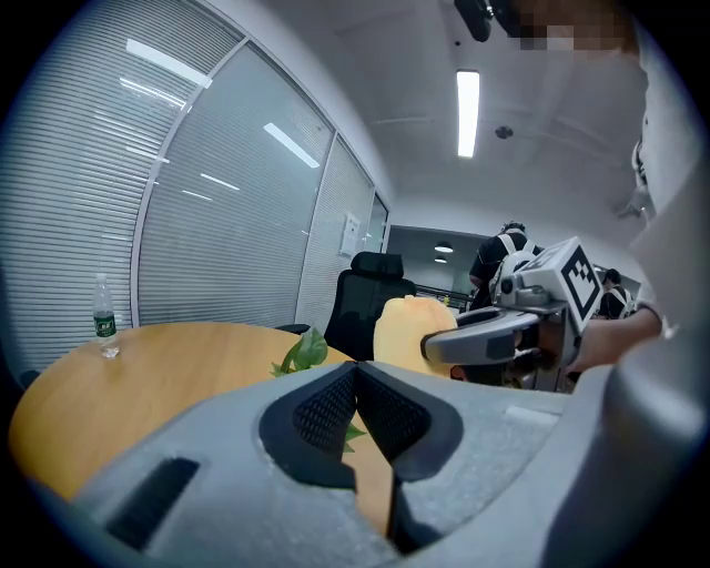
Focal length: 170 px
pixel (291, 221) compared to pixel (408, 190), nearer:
Pixel (291, 221).
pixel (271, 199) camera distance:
98.4 cm.
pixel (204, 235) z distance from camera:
66.9 cm.
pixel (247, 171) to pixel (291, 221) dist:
46.7 cm.
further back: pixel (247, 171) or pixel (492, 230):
Pixel (492, 230).
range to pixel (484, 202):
251.5 cm.
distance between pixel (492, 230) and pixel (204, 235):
375.5 cm.
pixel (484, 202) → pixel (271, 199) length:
345.4 cm.
